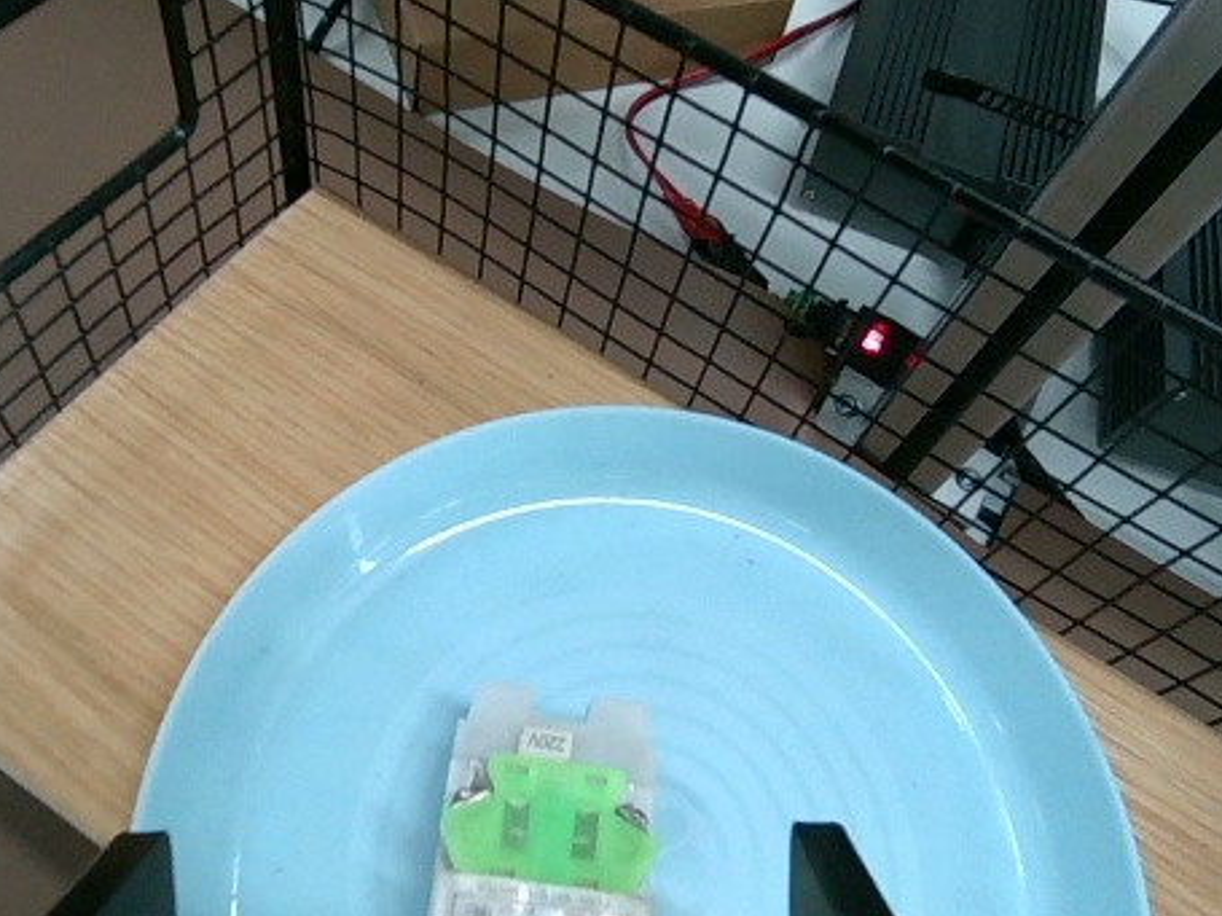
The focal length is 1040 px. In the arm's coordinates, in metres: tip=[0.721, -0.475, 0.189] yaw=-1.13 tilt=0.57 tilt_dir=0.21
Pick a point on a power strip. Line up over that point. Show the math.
Power strip: pixel (541, 855)
Spot straight below the gripper: (484, 856)
Offset right in the picture ~ 0.009 m
Offset up in the picture ~ 0.000 m
Picture right, in the arm's axes = (cos(yaw), sin(yaw)) = (cos(-1.13), sin(-1.13)) = (0.427, -0.904)
Picture up, in the arm's axes = (-sin(yaw), cos(yaw)) = (0.904, 0.427)
Move = offset right * picture right + offset up * picture up = 0.009 * (0.427, -0.904) + 0.000 * (0.904, 0.427) = (0.004, -0.008) m
Goal = tip + move = (0.721, -0.475) + (0.004, -0.008) = (0.725, -0.483) m
Distance to move = sqrt(0.004**2 + (-0.008)**2) = 0.009 m
Lined up already (within 0.02 m)? 0.009 < 0.02, so yes
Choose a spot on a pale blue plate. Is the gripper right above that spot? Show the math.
Pale blue plate: pixel (761, 608)
Spot straight below the gripper: (484, 856)
Offset right in the picture ~ 0.062 m
Offset up in the picture ~ 0.054 m
Picture right, in the arm's axes = (cos(yaw), sin(yaw)) = (cos(-1.13), sin(-1.13)) = (0.427, -0.904)
Picture up, in the arm's axes = (-sin(yaw), cos(yaw)) = (0.904, 0.427)
Move = offset right * picture right + offset up * picture up = 0.062 * (0.427, -0.904) + 0.054 * (0.904, 0.427) = (0.075, -0.033) m
Goal = tip + move = (0.721, -0.475) + (0.075, -0.033) = (0.796, -0.508) m
Distance to move = sqrt(0.075**2 + (-0.033)**2) = 0.082 m
Lined up (within 0.02 m)? 0.082 >= 0.02, so no
